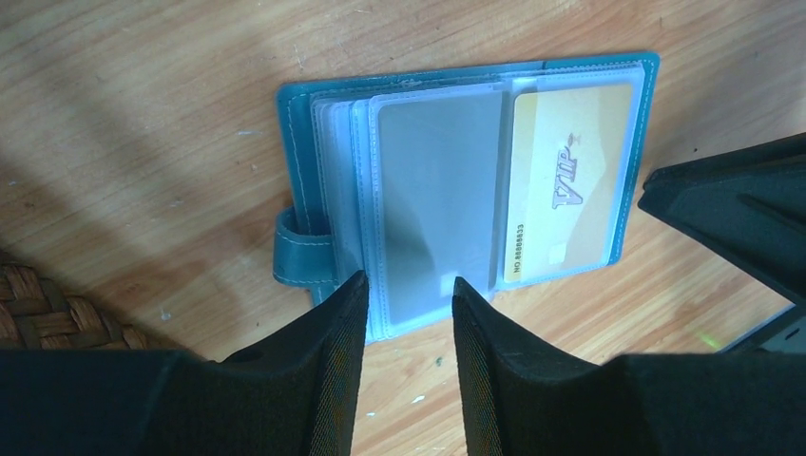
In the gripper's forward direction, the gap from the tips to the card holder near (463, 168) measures 3.2cm.
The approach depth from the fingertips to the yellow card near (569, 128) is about 5.8cm.
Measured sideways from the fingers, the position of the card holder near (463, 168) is 1.9cm to the right.
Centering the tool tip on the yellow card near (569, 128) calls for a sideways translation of 6.4cm to the right.
